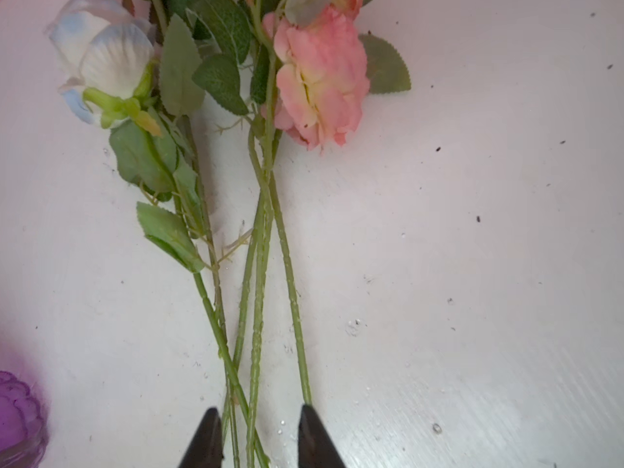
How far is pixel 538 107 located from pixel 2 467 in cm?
40.9

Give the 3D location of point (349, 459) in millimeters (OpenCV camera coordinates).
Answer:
(22, 136, 217)

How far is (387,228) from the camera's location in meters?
0.218

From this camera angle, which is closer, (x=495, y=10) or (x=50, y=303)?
(x=495, y=10)

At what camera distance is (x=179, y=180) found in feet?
0.668

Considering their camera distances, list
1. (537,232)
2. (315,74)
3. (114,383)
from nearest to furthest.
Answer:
1. (315,74)
2. (537,232)
3. (114,383)

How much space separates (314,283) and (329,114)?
10.0 cm

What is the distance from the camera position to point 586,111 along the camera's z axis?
210 millimetres

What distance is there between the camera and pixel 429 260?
8.48 inches

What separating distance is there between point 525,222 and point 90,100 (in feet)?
0.901

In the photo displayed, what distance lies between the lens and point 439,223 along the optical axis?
0.215 meters

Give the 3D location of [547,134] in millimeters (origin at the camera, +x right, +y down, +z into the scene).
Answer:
(128, -52, 211)

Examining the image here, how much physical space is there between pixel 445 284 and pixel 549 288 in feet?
0.171

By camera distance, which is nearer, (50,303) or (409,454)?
(409,454)

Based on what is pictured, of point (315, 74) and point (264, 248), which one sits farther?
point (264, 248)

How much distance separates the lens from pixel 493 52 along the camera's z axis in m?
0.215

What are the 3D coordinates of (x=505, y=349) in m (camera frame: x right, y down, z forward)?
(0.108, 0.062, 0.211)

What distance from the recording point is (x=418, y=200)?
0.710 ft

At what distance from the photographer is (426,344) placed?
0.215 meters

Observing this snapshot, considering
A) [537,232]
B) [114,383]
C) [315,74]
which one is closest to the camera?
[315,74]

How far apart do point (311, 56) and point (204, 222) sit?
0.110 metres

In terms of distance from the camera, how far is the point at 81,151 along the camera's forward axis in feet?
0.783

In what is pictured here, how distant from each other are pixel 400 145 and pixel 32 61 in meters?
0.308
